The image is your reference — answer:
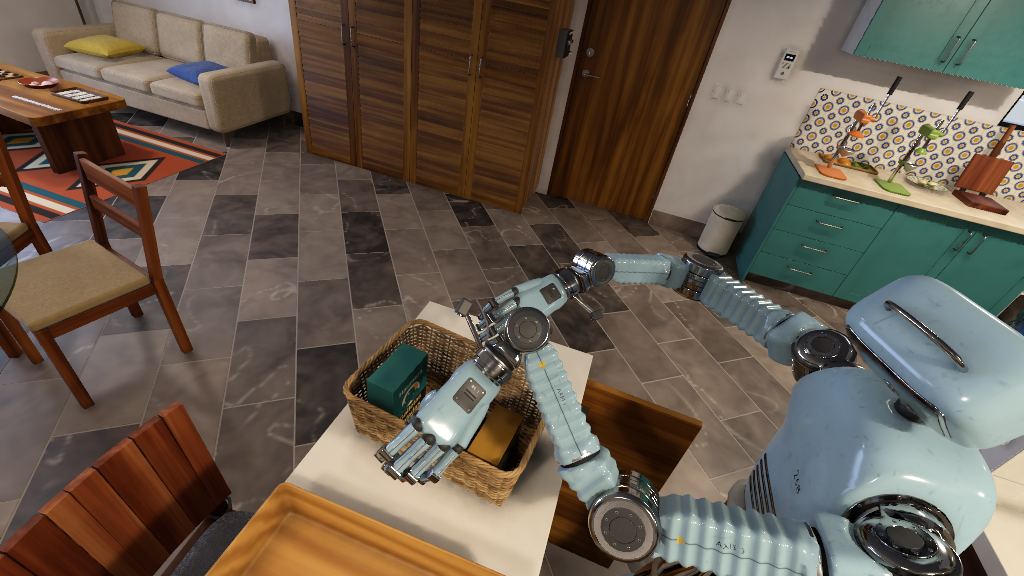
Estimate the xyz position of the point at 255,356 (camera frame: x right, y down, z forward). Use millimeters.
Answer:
(-1248, 333, 2188)

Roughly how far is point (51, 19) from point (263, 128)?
221.1cm

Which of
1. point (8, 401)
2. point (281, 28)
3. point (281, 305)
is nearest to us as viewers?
point (8, 401)

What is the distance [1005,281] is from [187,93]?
612.2 cm

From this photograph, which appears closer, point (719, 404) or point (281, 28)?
point (719, 404)

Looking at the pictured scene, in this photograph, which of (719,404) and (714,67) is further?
(714,67)

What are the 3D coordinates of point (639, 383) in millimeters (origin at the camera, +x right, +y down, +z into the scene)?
(691, 517, 2437)

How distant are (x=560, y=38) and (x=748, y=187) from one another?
1.88 meters

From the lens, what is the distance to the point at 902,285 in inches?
22.08

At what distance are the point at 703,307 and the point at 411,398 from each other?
2.72 metres

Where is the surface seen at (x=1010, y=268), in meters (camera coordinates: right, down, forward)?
(3.175, -0.124, 2.864)

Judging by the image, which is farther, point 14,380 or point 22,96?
point 22,96

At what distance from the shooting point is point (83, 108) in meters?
3.09

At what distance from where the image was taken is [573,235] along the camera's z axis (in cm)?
364.2

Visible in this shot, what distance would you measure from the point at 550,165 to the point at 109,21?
15.820 feet

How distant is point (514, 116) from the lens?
3364mm

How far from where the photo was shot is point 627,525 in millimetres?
583

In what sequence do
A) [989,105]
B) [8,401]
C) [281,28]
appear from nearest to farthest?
[8,401] → [989,105] → [281,28]

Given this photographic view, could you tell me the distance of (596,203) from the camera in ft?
13.49

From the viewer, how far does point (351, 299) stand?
8.606ft

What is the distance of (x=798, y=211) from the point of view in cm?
305.9

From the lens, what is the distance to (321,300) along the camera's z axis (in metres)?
2.58

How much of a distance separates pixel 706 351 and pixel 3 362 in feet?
11.43
